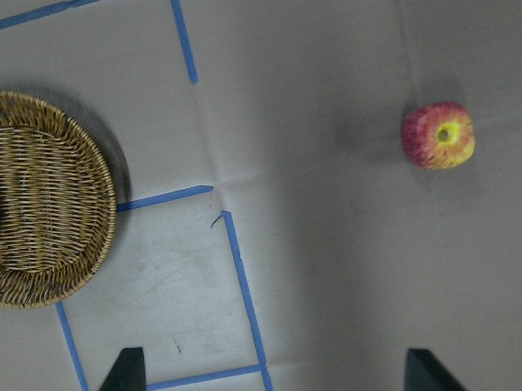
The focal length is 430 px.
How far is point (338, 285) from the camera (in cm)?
52.5
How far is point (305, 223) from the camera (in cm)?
51.2
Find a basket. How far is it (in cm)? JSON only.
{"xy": [6, 144], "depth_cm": 50.8}
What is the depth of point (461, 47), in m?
0.46
